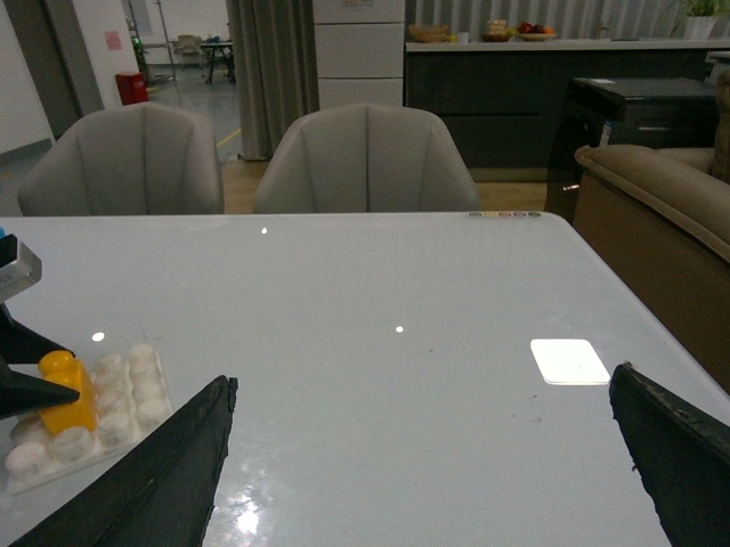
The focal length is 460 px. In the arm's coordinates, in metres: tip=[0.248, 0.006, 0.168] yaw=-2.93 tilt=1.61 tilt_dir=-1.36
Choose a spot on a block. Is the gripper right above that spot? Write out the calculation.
Block: at (83, 407)
Going straight down, the gripper lands: below the image
Offset right in the image ~ -0.263 m
Offset up in the image ~ 0.216 m
Image right, in the arm's axes = (cos(yaw), sin(yaw)) = (cos(-2.93), sin(-2.93)) = (-0.978, -0.210)
Image up, in the arm's axes = (-sin(yaw), cos(yaw)) = (0.210, -0.978)
Move = offset right * image right + offset up * image up = -0.263 * (-0.978, -0.210) + 0.216 * (0.210, -0.978) = (0.303, -0.156) m
New position = tip + move = (0.248, 0.006) + (0.303, -0.156) = (0.551, -0.150) m
Distance to move = sqrt(0.303**2 + (-0.156)**2) = 0.341 m
Lined up (within 0.02 m)? 0.341 >= 0.02, so no
